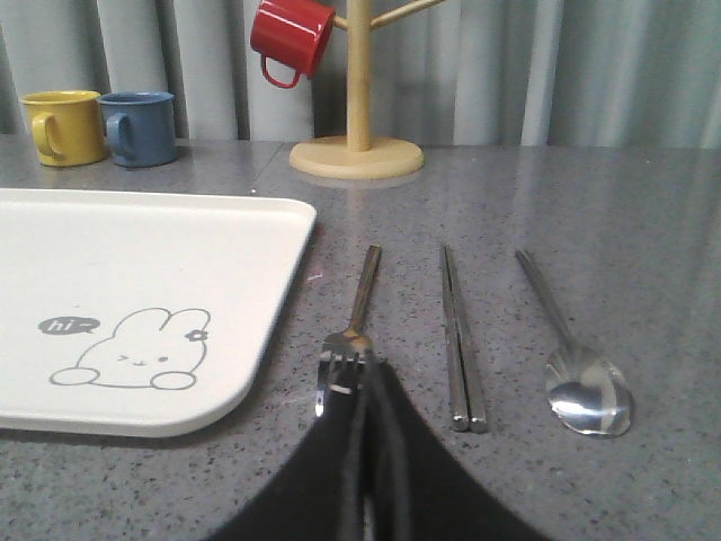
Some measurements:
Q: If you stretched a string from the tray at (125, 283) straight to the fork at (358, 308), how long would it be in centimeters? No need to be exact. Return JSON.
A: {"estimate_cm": 15}
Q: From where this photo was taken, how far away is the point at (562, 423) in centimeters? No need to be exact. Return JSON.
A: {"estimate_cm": 24}
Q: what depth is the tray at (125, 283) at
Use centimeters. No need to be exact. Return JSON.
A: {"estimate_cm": 34}
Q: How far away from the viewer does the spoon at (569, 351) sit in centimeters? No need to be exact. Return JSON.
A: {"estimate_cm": 28}
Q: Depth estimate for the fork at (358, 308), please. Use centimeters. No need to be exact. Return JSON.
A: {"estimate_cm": 32}
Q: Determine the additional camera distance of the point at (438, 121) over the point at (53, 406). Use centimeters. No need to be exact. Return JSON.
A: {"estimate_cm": 45}
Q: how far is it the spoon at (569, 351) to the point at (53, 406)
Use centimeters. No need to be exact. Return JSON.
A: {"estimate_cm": 24}
